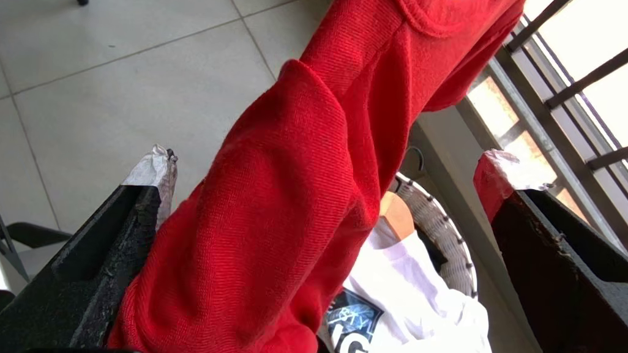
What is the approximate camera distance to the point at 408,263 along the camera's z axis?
1.880 feet

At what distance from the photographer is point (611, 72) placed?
625 millimetres

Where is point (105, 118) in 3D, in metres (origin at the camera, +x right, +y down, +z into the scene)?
(-0.494, -0.136, 0.912)

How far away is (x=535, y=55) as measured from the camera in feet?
2.413

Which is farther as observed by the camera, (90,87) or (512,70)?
(90,87)

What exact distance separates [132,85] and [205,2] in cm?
30.6

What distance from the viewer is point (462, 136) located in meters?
0.776

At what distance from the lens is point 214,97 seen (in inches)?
37.49

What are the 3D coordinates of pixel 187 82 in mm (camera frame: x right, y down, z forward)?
(-312, -232, 960)

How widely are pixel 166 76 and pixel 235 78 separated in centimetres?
17.2

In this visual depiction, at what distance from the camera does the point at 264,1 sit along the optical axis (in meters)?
1.058

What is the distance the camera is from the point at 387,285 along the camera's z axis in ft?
1.837

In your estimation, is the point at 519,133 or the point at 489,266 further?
the point at 489,266

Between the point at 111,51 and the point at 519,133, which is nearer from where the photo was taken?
the point at 519,133

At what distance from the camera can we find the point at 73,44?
3.159 feet

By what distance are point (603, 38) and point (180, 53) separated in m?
0.873

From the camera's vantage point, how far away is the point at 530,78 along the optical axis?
2.391 ft

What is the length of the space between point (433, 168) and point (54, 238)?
766mm

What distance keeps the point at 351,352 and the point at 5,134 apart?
0.901 meters

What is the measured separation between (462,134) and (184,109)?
2.042ft

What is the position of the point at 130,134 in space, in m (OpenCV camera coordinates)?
(-0.430, -0.097, 0.905)
